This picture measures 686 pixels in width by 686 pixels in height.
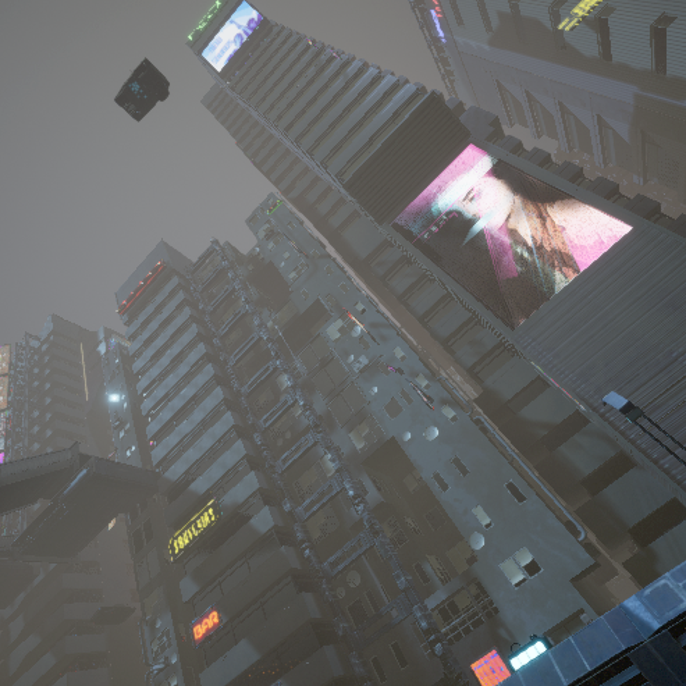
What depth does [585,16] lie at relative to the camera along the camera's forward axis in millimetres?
45731

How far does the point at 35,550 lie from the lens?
115 feet

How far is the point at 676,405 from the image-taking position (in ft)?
67.0

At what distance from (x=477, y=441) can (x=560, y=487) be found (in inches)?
189

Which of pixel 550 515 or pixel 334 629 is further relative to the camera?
pixel 334 629

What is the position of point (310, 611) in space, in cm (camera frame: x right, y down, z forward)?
(-183, 1512, 2386)

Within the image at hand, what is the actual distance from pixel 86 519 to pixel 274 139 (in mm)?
48068

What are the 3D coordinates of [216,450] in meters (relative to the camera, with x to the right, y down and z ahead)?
(-9.90, 8.42, 33.78)

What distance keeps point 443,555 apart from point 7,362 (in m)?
72.0

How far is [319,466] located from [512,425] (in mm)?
13378

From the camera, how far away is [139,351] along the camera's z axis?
154 ft

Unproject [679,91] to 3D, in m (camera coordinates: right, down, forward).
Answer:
(30.59, -22.72, 43.49)

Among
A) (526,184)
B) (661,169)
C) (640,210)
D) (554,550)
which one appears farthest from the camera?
(661,169)

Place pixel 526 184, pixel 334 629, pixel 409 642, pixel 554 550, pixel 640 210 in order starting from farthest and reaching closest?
pixel 526 184
pixel 640 210
pixel 334 629
pixel 409 642
pixel 554 550

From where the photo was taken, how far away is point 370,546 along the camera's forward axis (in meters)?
24.8

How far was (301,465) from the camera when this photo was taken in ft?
105

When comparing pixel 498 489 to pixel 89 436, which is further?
pixel 89 436

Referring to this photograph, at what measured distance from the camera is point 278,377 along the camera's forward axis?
3753 cm

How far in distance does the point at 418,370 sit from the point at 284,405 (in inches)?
458

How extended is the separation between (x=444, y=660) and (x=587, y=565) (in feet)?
26.7

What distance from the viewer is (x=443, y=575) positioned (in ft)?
87.4

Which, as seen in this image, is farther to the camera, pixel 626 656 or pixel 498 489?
pixel 498 489

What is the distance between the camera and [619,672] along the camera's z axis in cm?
982
